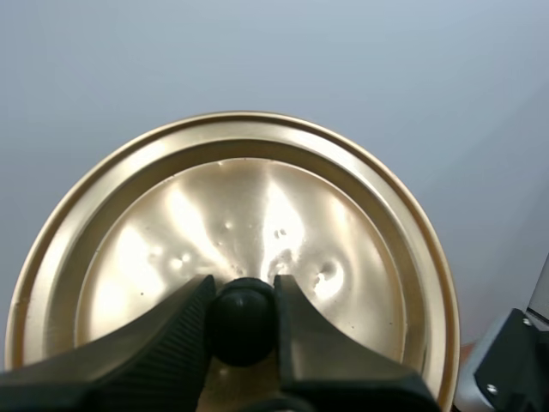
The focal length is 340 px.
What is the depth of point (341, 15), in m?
0.353
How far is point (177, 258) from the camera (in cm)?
14.5
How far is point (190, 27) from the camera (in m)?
0.332
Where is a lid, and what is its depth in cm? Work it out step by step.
Pixel: (229, 196)
Edge pixels: (41, 231), (448, 269)
Size in pixels = √((448 − 41)² + (269 − 231)²) = 409 px
True size ≈ 17.3 cm
Distance from the camera = focal length × true size / size in pixels = 340 × 17.3 / 409 = 14.4 cm
